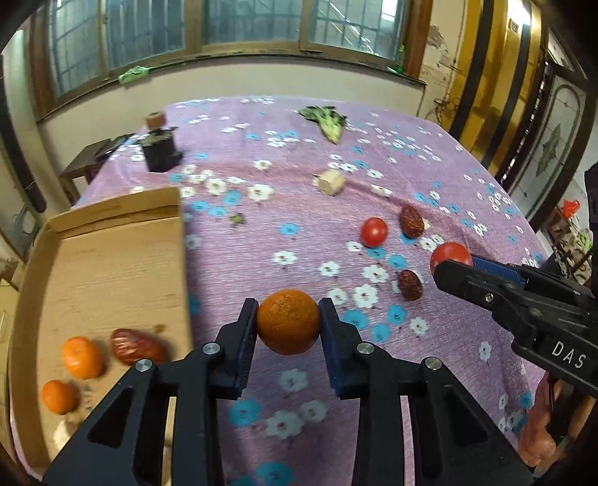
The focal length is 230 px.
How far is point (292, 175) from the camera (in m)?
0.301
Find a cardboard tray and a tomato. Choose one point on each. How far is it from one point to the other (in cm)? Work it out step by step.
Cardboard tray: pixel (107, 264), depth: about 19.0 cm
Tomato: pixel (374, 230), depth: about 22.3 cm
Difference across the image: about 28.3 cm
Depth difference = 22.3 - 19.0 = 3.3 cm
Straight-line distance = sqrt(difference across the image^2 + depth difference^2) = sqrt(28.3^2 + 3.3^2) = 28.5 cm
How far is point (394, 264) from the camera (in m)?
0.225
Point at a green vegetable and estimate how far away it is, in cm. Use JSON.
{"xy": [331, 122], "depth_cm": 41.0}
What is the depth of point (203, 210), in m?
0.258
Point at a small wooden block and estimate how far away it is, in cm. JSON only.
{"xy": [331, 182], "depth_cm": 26.8}
